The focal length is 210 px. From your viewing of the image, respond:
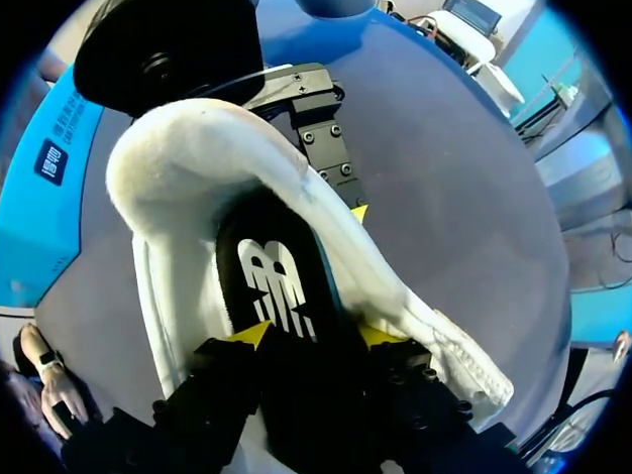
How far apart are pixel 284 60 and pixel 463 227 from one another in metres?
0.27

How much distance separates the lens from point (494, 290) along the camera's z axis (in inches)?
5.70

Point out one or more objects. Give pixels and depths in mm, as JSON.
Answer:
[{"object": "black insole", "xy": [279, 289], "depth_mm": 103}]

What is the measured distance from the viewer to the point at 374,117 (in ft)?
0.57

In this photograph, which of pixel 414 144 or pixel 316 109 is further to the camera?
pixel 414 144

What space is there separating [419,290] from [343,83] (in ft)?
0.70

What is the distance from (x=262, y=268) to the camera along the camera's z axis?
0.339 ft

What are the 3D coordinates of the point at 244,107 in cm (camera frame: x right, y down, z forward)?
(-3.1, -5.7, 7.7)

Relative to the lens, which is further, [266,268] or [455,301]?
[455,301]

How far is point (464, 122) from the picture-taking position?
0.19 meters

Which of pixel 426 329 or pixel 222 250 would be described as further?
pixel 222 250

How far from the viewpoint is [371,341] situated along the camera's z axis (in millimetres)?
81

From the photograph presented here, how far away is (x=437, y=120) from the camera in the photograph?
0.597 ft

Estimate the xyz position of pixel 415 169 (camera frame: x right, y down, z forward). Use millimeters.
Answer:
(86, -58, 164)

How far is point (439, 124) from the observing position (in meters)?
0.18

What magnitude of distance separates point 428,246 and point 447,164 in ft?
0.29

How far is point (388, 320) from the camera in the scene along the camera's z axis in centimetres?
8.6

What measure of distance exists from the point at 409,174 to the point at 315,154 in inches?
4.13
